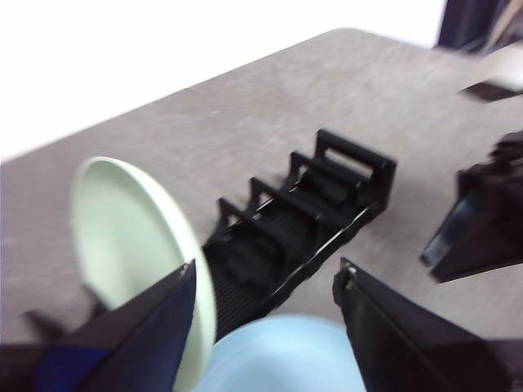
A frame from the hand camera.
Question: If the pale green plate at (123, 238) were slid straight up to the top edge of the photo, would it still be in the left half?
Answer: yes

Question: Someone facing the camera is told to glance toward the pale green plate at (123, 238). With 12 o'clock straight ahead, should they glance nearer 3 o'clock or 9 o'clock?
Answer: 3 o'clock

